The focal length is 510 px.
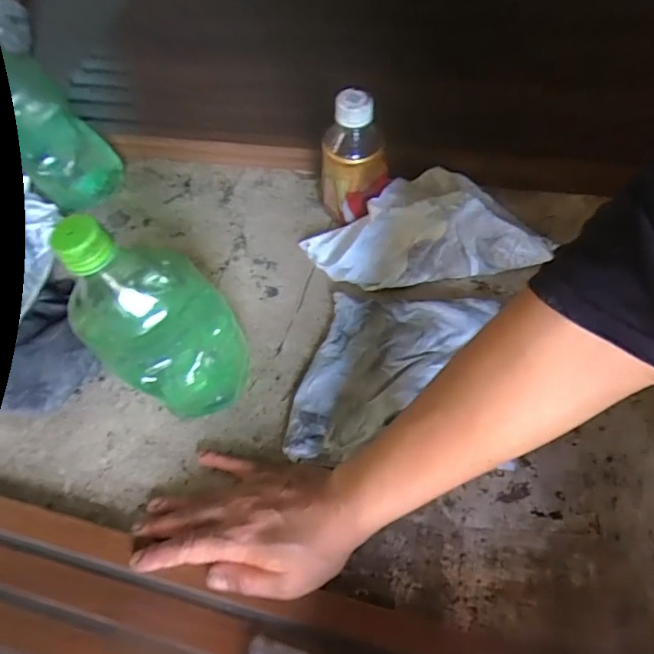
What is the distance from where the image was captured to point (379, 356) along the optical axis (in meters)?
0.430

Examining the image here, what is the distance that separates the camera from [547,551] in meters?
0.358

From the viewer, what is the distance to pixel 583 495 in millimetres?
376

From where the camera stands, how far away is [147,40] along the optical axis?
2.133 feet

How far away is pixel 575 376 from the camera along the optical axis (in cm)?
24.0

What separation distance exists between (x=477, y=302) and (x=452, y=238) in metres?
0.067

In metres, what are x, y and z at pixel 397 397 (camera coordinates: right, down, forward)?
(0.056, 0.056, 0.406)

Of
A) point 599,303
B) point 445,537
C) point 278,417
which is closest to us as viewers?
point 599,303

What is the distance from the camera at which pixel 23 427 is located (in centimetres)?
44.6

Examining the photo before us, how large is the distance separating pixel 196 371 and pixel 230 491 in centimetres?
9.3

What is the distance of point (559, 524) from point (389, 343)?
0.604 feet

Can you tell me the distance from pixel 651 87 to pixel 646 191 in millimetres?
1614

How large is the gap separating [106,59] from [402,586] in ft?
2.273

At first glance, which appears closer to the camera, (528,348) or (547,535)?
(528,348)

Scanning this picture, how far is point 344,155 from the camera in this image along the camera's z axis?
452 mm

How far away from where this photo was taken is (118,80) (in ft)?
2.165

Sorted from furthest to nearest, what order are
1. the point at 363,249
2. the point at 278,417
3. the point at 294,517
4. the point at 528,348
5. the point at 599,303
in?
the point at 363,249 > the point at 278,417 > the point at 294,517 > the point at 528,348 > the point at 599,303

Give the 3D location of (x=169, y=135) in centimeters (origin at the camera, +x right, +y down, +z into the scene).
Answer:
(-18.3, -22.2, 59.3)

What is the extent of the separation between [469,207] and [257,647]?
38.6 centimetres

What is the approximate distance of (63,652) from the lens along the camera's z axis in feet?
1.096

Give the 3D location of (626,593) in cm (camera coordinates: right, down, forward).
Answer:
(19.9, 17.7, 33.9)

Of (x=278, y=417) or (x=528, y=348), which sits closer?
(x=528, y=348)
